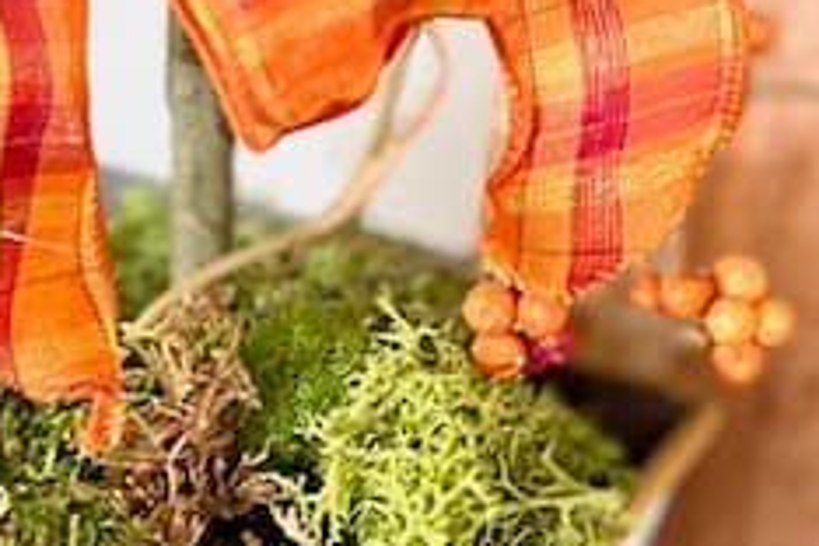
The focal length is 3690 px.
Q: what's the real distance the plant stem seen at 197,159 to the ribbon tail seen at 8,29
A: 7.1 cm
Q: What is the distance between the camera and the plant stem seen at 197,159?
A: 62.8 cm
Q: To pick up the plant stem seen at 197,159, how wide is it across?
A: 1.0 cm
